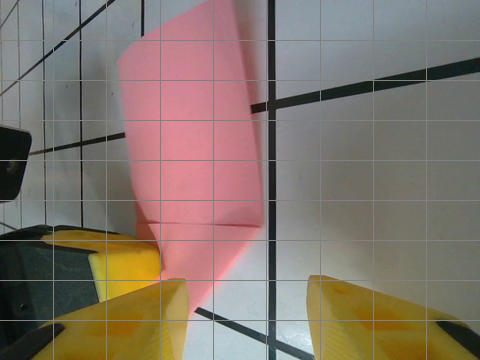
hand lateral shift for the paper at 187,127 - Left 3.0 cm
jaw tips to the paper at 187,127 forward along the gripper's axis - 8.7 cm
